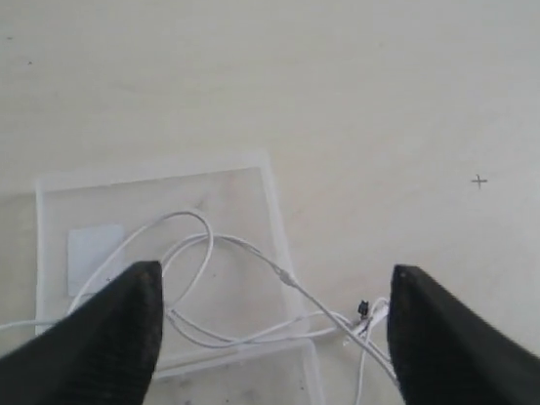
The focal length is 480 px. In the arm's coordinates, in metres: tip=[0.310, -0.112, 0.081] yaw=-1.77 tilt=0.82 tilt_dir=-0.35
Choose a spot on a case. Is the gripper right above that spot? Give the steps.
Case: pixel (241, 202)
Going straight down, the gripper lands at: (242, 344)
Offset right in the picture ≈ -0.003 m
Offset up in the picture ≈ 0.070 m
Picture right, in the arm's axes = (cos(yaw), sin(yaw)) = (cos(-1.77), sin(-1.77)) = (-0.198, -0.980)
Picture up, in the arm's axes = (-sin(yaw), cos(yaw)) = (0.980, -0.198)
Move = offset right × picture right + offset up × picture up = -0.003 × (-0.198, -0.980) + 0.070 × (0.980, -0.198) = (0.069, -0.011) m
Goal = tip + move = (0.310, -0.112) + (0.069, -0.011) = (0.379, -0.123) m
Distance to move = √(0.069² + (-0.011)²) = 0.070 m
Lined up (within 0.02 m)? 0.070 ≥ 0.02, so no
